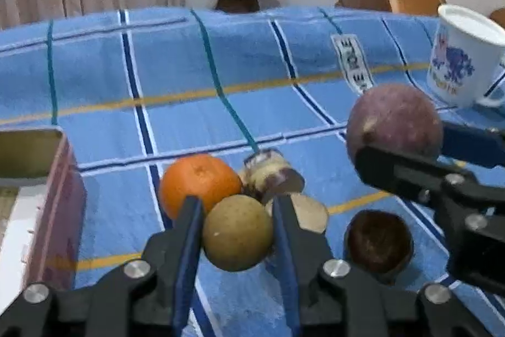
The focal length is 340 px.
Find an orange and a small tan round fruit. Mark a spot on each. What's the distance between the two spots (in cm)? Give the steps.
Orange: pixel (205, 177), depth: about 18.2 cm
Small tan round fruit: pixel (239, 234), depth: about 10.4 cm
Offset across the image: about 1.9 cm
Depth offset = 18.2 - 10.4 = 7.8 cm
Total distance = sqrt(offset across the image^2 + depth offset^2) = sqrt(1.9^2 + 7.8^2) = 8.0 cm
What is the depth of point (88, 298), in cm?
7.0
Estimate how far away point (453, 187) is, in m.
0.093
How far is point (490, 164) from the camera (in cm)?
13.4
